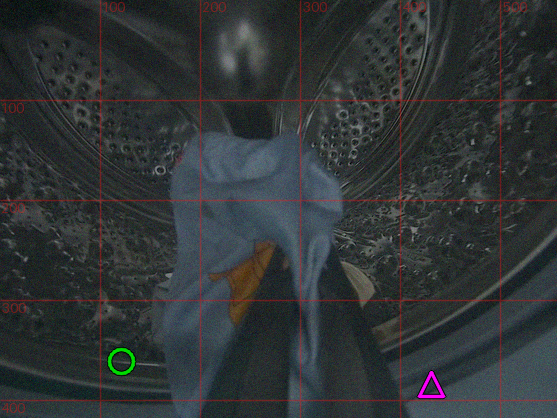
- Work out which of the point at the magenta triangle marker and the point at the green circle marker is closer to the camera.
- That would be the point at the magenta triangle marker.
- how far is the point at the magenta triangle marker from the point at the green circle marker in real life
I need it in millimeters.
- It's about 192 millimetres.
